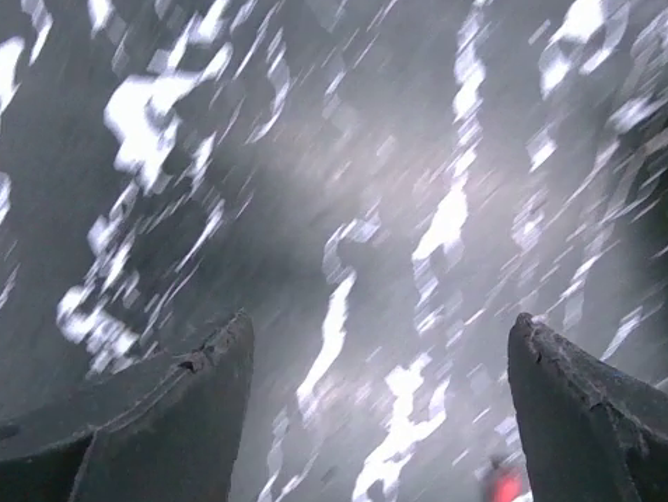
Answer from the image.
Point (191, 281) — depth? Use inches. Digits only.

9.6

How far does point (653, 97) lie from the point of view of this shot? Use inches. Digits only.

10.1

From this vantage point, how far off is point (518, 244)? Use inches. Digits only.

10.1

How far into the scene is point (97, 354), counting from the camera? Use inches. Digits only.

9.6

